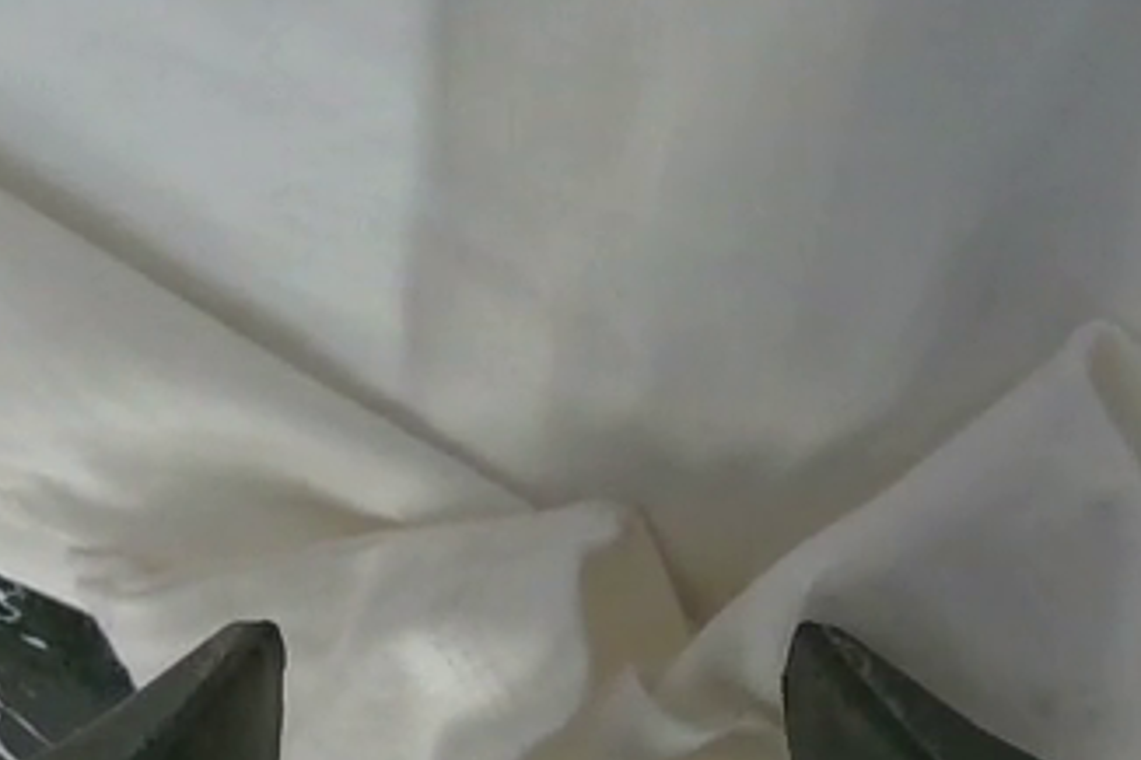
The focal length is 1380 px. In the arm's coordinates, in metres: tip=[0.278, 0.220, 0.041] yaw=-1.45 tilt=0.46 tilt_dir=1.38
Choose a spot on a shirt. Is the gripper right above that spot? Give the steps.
Shirt: pixel (603, 737)
Going straight down, the gripper lands at: (593, 546)
Gap right in the image ≈ 0.008 m
Gap up in the image ≈ -0.014 m
Image right, in the arm's axes = (cos(yaw), sin(yaw)) = (cos(-1.45), sin(-1.45)) = (0.121, -0.993)
Image up, in the arm's axes = (-sin(yaw), cos(yaw)) = (0.993, 0.121)
Move = gap right × image right + gap up × image up = 0.008 × (0.121, -0.993) + (-0.014) × (0.993, 0.121) = (-0.013, -0.010) m
Goal = tip + move = (0.278, 0.220) + (-0.013, -0.010) = (0.265, 0.210) m
Length of the move = √((-0.013)² + (-0.010)²) = 0.016 m
Lined up (within 0.02 m)? 0.016 < 0.02, so yes
